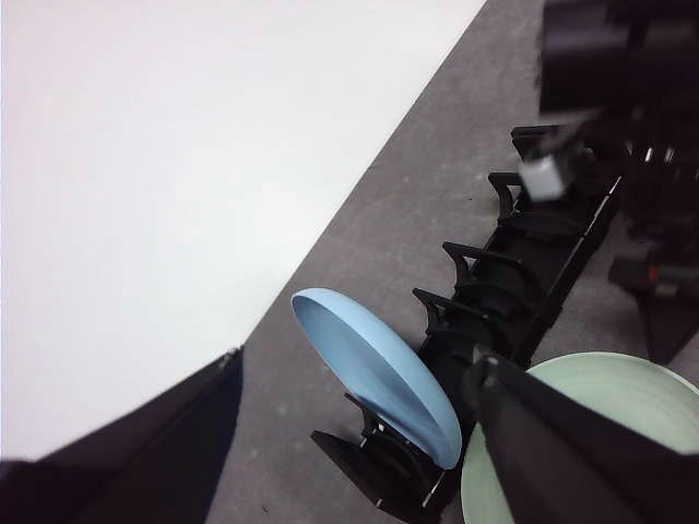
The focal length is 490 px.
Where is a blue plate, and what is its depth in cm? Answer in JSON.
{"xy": [375, 368], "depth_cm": 50.3}
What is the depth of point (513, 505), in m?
0.107
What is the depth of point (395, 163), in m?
0.842
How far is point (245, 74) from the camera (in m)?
0.756
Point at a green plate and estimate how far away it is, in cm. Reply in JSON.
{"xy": [629, 390], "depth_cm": 39.5}
